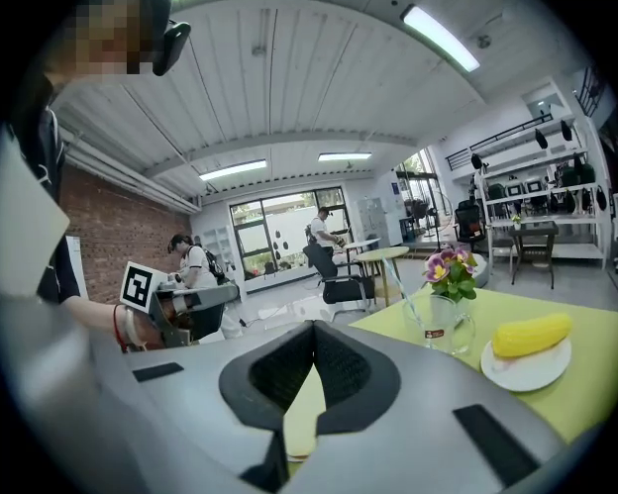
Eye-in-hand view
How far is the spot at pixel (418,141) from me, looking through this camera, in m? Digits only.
2.70
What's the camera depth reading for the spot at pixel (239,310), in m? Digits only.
2.92
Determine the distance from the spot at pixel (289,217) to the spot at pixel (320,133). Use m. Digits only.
2.54
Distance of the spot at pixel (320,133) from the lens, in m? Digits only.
2.30
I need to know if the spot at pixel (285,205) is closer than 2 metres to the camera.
No.
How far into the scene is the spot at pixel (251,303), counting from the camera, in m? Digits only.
3.19
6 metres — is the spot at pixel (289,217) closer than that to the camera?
Yes.
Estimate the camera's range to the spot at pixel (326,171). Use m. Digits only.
4.13
